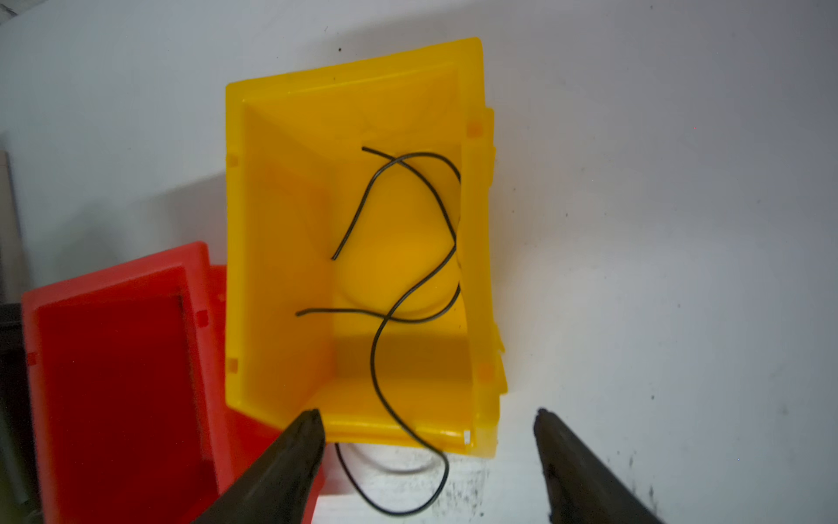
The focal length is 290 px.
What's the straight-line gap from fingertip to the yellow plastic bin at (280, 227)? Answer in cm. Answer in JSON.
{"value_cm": 11.9}
